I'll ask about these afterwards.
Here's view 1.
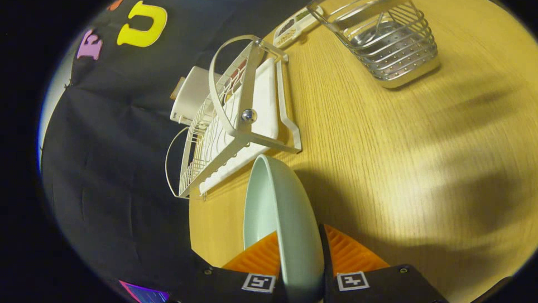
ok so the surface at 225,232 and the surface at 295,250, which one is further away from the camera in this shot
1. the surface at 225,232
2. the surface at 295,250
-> 1
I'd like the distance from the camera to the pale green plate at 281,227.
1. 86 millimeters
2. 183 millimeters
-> 1
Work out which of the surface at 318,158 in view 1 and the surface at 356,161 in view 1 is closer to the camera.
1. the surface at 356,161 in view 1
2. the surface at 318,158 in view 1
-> 1
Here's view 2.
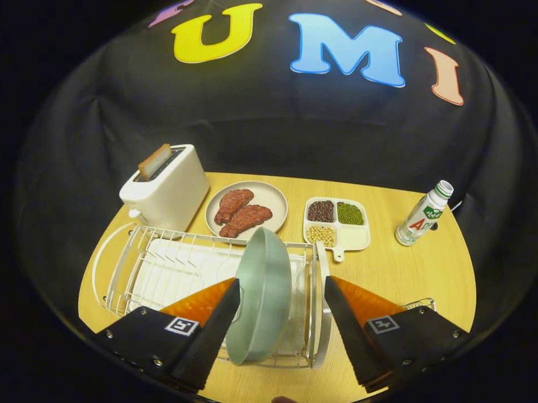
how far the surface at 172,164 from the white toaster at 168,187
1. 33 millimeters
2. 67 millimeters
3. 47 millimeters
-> 2
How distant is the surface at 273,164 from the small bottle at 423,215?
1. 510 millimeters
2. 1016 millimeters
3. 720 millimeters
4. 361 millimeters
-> 1
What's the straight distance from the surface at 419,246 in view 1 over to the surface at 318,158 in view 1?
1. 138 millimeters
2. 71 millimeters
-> 1
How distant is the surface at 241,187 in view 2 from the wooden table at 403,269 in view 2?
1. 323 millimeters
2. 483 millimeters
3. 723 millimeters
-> 2
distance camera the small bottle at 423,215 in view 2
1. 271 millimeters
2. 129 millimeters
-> 1
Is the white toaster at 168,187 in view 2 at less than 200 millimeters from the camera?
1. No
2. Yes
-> 1
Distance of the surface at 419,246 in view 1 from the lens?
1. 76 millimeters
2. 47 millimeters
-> 1
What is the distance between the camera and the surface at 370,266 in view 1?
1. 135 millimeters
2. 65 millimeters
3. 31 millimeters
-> 2
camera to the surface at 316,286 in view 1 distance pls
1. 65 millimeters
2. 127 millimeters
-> 1
